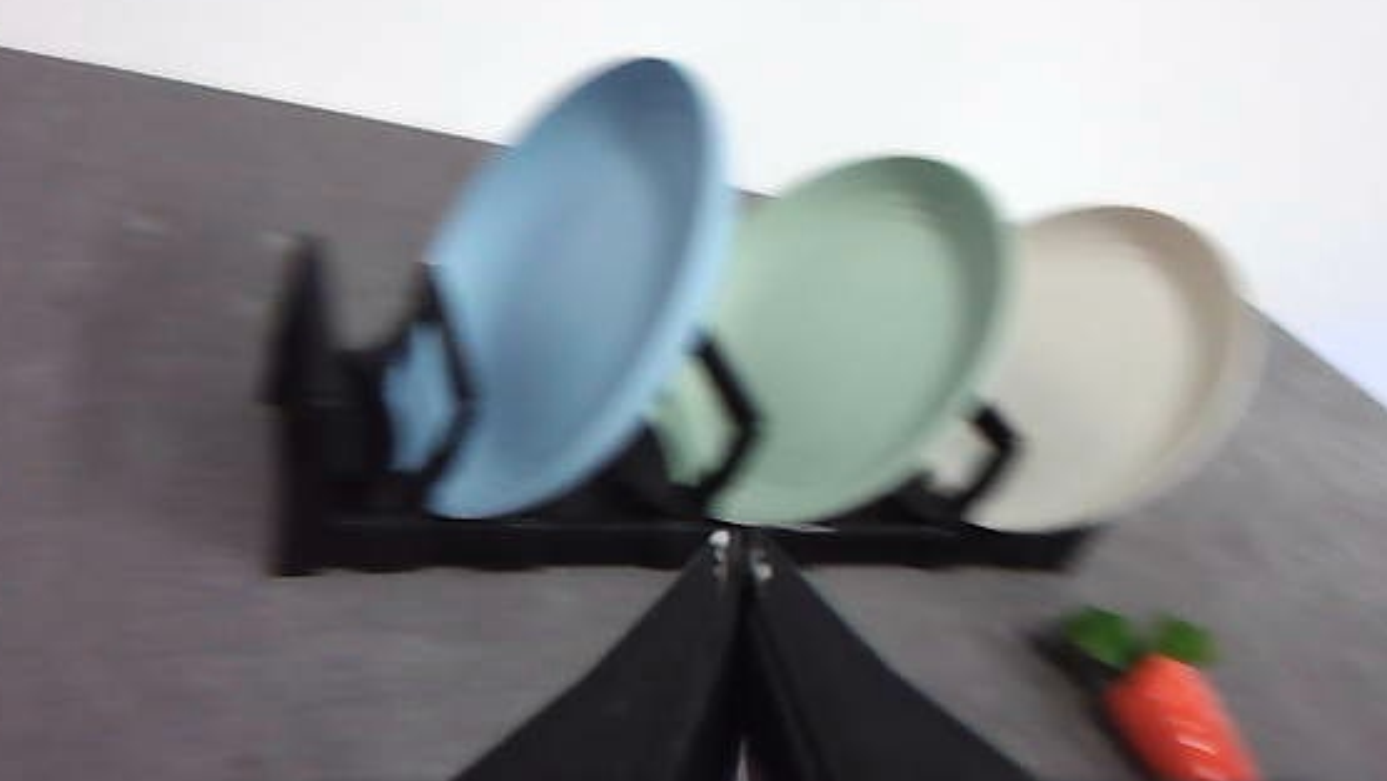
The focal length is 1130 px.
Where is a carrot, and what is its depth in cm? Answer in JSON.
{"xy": [1166, 709], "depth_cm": 49.3}
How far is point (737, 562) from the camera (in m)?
0.121
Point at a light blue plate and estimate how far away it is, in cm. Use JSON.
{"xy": [575, 260], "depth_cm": 47.7}
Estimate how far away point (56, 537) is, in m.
0.390
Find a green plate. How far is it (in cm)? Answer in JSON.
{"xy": [861, 303], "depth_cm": 54.5}
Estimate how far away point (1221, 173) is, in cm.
114.8
